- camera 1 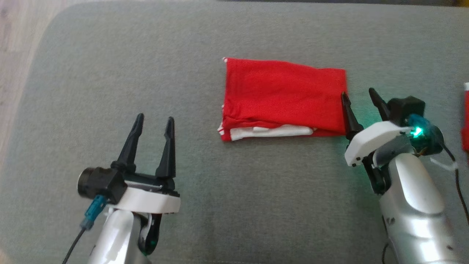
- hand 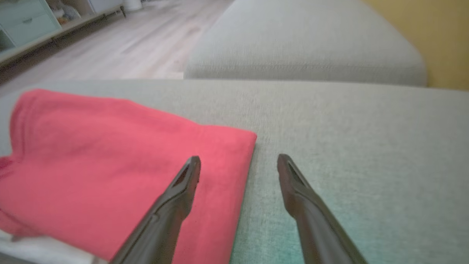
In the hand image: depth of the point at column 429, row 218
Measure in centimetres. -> 11.6
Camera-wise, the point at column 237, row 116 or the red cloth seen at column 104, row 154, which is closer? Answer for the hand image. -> red cloth seen at column 104, row 154
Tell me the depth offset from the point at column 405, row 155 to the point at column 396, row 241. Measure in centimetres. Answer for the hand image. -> -4.8
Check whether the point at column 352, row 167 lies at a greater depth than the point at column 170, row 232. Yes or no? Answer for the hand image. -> yes
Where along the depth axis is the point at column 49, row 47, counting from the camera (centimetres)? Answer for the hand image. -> 193.9
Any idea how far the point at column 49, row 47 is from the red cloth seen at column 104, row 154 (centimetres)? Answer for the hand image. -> 270.6
